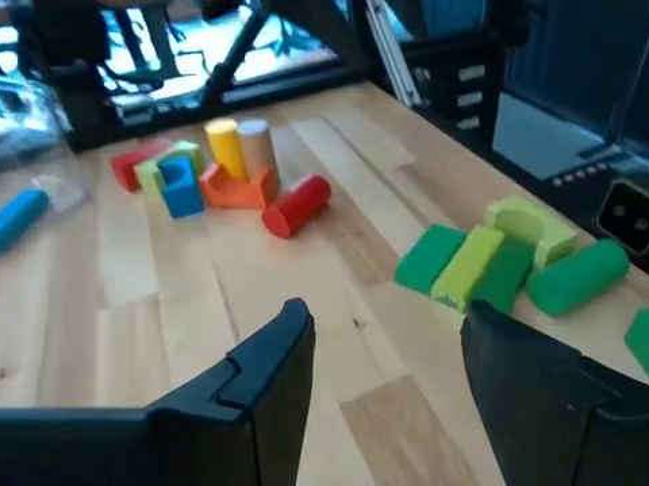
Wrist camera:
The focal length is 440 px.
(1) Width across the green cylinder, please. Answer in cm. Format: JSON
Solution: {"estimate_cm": 3.0}
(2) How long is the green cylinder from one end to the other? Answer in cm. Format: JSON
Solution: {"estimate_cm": 6.7}
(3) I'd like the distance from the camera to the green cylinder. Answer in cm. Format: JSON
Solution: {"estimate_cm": 27.3}
